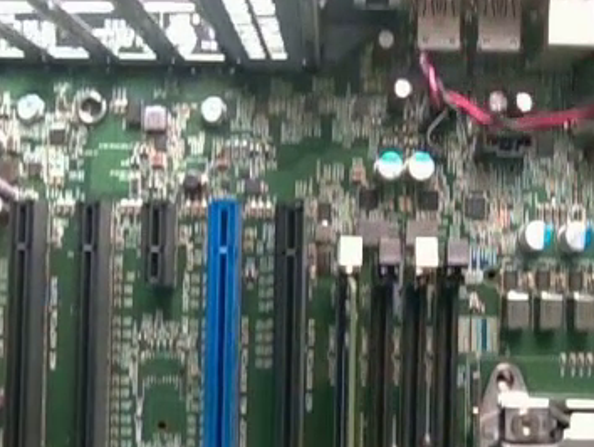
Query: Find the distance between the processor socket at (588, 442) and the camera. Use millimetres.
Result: 194mm
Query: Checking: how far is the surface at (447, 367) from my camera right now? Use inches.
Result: 8.0in
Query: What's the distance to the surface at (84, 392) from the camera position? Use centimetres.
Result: 20.7cm
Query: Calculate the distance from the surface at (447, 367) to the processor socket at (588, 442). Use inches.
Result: 1.9in
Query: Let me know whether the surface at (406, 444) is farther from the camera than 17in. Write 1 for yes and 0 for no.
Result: 0
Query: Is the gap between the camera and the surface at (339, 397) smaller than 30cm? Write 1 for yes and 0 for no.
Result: 1
